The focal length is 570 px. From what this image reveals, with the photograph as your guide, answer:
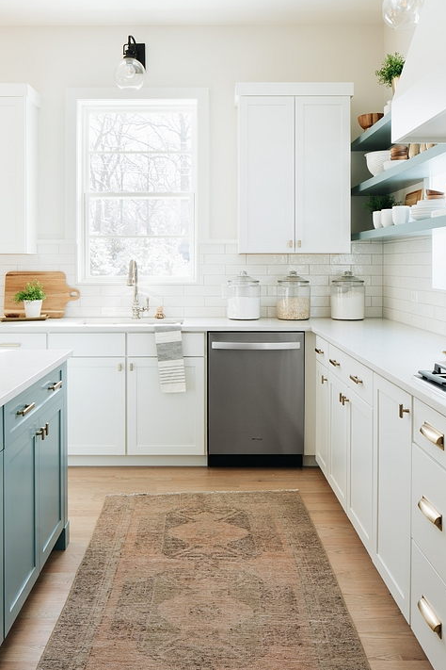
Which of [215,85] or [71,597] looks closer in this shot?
[71,597]

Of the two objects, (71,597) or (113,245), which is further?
(113,245)

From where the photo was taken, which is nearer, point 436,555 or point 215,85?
point 436,555

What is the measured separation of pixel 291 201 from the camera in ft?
12.7

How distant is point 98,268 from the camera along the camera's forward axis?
4298mm

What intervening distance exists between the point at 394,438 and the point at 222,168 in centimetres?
265

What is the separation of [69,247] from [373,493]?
280 cm

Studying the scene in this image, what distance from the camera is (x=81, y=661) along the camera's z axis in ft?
6.48

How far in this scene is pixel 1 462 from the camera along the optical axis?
184cm

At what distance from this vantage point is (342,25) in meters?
4.06

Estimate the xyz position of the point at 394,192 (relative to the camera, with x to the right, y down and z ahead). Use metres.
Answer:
(1.21, -1.00, 3.97)

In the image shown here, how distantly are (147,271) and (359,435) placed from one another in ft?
7.39

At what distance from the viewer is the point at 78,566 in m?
2.59

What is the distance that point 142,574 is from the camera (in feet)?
8.32

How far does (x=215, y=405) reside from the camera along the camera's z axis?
12.3ft

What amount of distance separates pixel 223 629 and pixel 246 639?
0.10 m

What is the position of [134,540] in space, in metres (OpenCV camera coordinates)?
(-0.43, 0.99, 2.84)

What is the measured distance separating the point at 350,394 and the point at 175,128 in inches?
99.3

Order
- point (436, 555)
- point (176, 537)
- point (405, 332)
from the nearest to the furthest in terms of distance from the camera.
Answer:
point (436, 555)
point (176, 537)
point (405, 332)

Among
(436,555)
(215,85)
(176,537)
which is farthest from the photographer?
(215,85)

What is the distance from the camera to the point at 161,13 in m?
3.86

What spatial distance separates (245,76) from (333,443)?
2.67 m

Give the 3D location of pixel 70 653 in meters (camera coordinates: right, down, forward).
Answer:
(-0.52, 1.07, 2.01)
